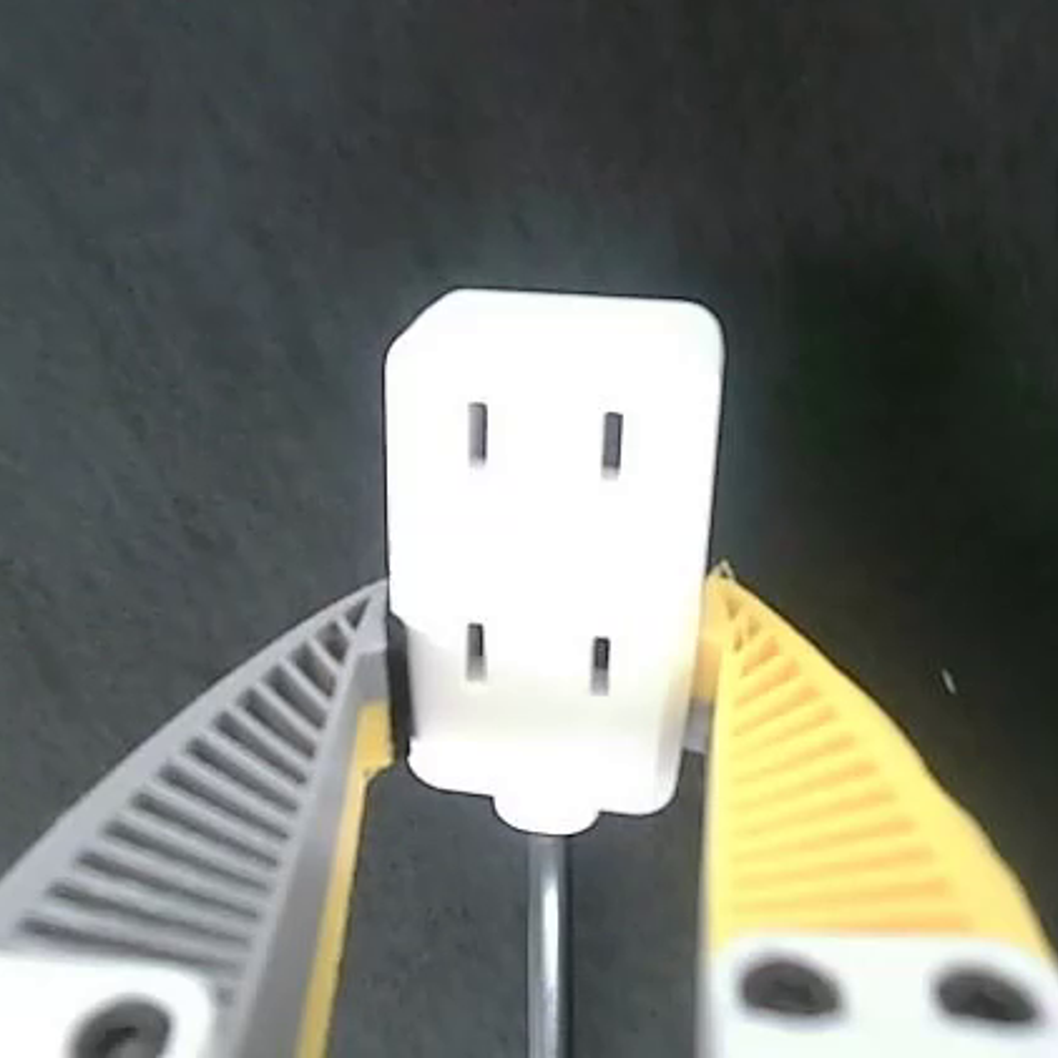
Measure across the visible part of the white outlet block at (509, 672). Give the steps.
True size: about 3.2 cm
Edges: (385, 665), (694, 683)
Size in the image = sqrt((694 - 385)^2 + (683 - 665)^2) = 310 px
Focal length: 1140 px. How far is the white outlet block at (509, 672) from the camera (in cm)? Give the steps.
Distance = focal length * true size / size in the image = 1140 * 3.2 / 310 = 11.8 cm
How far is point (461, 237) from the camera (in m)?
0.163
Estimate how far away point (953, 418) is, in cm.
15.3
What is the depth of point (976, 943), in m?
0.077
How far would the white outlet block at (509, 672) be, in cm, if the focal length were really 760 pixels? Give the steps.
Distance = focal length * true size / size in the image = 760 * 3.2 / 310 = 7.8 cm
